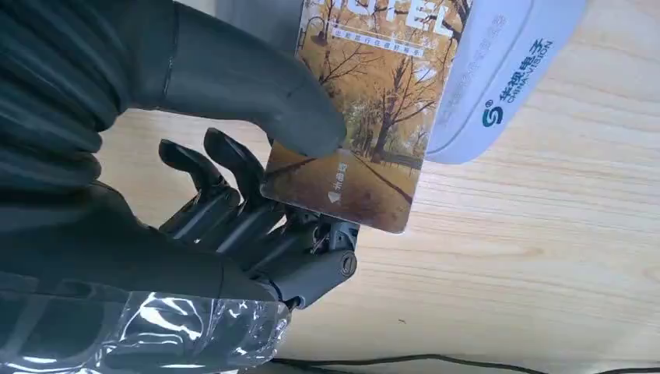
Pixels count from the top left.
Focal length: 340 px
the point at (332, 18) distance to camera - 0.106 m
